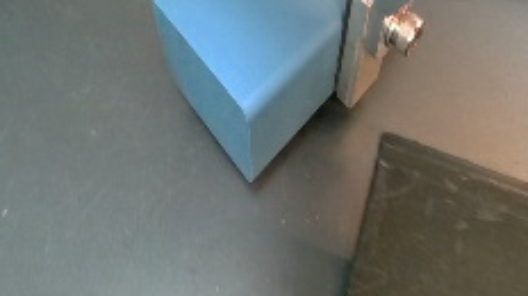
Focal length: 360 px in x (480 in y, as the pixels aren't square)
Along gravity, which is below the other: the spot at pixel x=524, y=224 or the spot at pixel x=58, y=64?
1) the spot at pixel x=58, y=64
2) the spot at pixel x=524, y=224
1

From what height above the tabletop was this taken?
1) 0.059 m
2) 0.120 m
2

